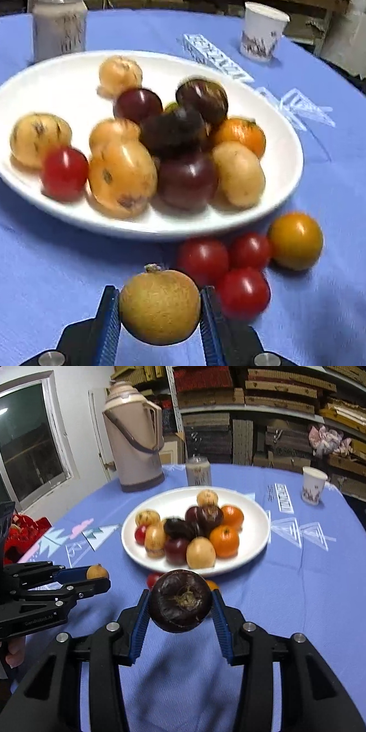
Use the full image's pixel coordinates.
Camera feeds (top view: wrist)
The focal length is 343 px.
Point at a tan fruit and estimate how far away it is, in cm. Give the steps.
Pixel: (158, 305)
Edge pixels: (149, 344), (171, 270)
Size in the image = sqrt((171 - 149)^2 + (344 - 270)^2) = 77 px
True size ≈ 2.6 cm
Depth = focal length * true size / size in the image = 343 * 2.6 / 77 = 11.6 cm
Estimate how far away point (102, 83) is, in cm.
31.1
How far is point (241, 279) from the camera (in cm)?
17.6
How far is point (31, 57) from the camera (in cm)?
38.8
